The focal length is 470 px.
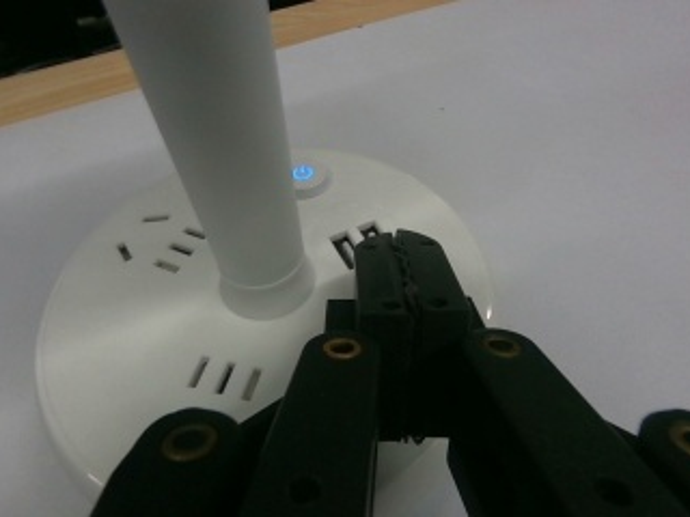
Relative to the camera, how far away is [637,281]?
15.3 centimetres

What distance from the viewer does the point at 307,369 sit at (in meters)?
0.07

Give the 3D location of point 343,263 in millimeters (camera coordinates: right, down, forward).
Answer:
(0, 1, 125)

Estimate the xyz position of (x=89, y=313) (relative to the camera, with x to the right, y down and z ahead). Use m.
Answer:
(-0.064, 0.014, 0.117)

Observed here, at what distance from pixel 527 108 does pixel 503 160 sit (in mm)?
42

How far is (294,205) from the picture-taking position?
10.1cm

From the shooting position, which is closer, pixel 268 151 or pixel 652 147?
pixel 268 151

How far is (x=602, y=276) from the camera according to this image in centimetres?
15.5

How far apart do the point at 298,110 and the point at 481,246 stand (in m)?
0.11

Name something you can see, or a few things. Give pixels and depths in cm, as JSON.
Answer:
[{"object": "straight white stem", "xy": [216, 138], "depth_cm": 7.7}, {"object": "little power button", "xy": [309, 173], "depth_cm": 14.5}]

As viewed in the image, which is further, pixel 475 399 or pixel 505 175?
pixel 505 175

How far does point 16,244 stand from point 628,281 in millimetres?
220

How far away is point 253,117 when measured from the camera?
7.7 cm

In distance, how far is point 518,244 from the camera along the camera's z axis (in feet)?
0.54

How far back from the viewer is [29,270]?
168 millimetres

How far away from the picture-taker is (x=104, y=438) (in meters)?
0.10

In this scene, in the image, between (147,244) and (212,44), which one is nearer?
(212,44)

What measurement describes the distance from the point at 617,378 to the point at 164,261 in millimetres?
131
